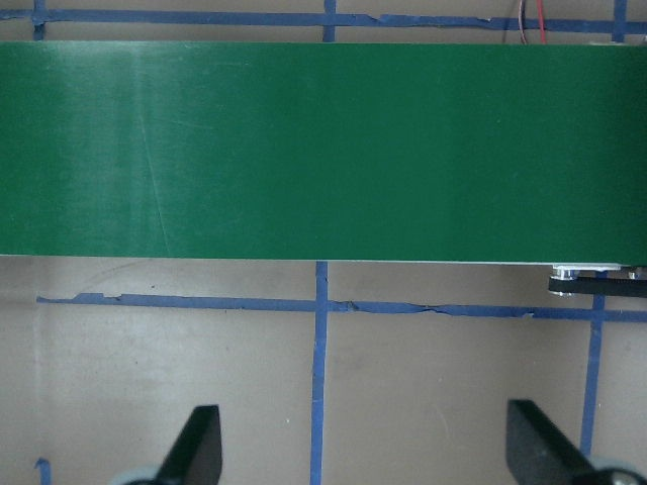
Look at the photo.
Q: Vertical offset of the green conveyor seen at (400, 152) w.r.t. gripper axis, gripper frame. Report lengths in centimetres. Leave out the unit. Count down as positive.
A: -10
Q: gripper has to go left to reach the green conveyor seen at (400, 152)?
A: Nope
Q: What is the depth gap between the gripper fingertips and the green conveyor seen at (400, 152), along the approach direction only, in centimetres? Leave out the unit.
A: 18
